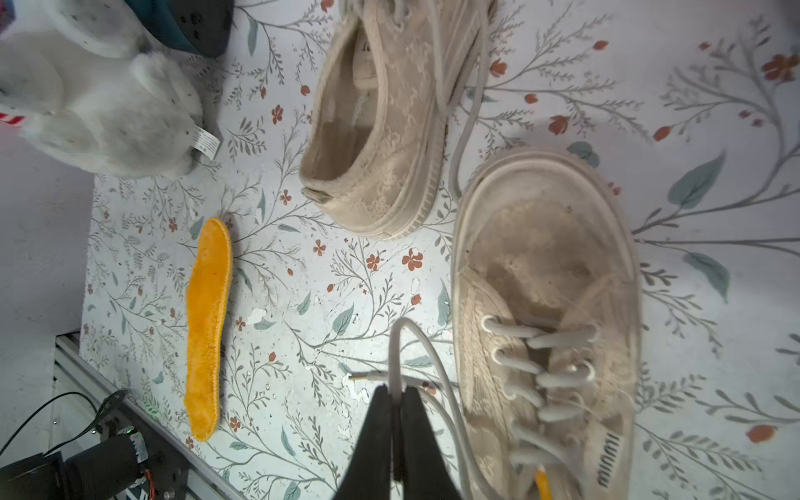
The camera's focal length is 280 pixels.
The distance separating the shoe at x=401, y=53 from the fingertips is 0.152 metres.
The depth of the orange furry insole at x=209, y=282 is 0.306 metres.
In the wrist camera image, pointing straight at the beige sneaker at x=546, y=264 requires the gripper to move up.
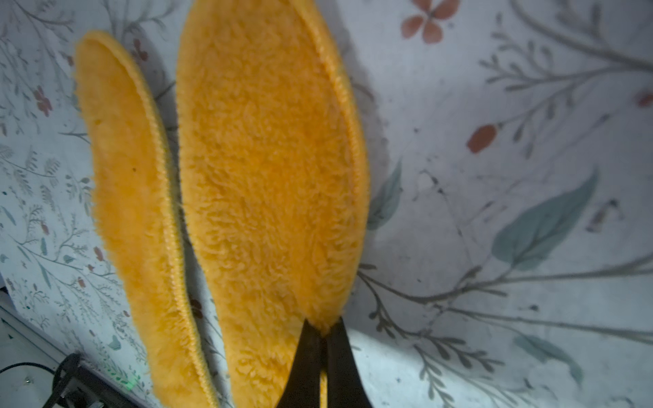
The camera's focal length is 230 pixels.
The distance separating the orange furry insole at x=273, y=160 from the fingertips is 0.068 metres.
